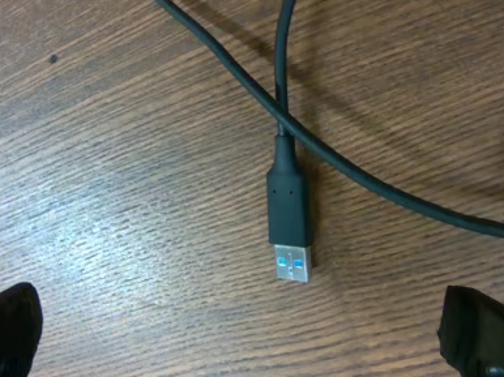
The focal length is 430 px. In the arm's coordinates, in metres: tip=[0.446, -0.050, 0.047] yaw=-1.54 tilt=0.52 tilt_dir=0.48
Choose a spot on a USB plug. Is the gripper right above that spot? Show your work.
USB plug: pixel (287, 198)
Going straight down, the gripper lands at: (283, 259)
Gap right in the image: about 0.002 m
Gap up in the image: about 0.021 m
Image right, in the arm's axes = (cos(yaw), sin(yaw)) = (cos(-1.54), sin(-1.54)) = (0.031, -1.000)
Image up, in the arm's axes = (-sin(yaw), cos(yaw)) = (1.000, 0.031)
Move = gap right * image right + gap up * image up = 0.002 * (0.031, -1.000) + 0.021 * (1.000, 0.031) = (0.021, -0.001) m
New position = tip + move = (0.446, -0.050) + (0.021, -0.001) = (0.467, -0.051) m
Distance to move = sqrt(0.021^2 + (-0.001)^2) = 0.021 m
Lined up (within 0.02 m)? 0.021 >= 0.02, so no
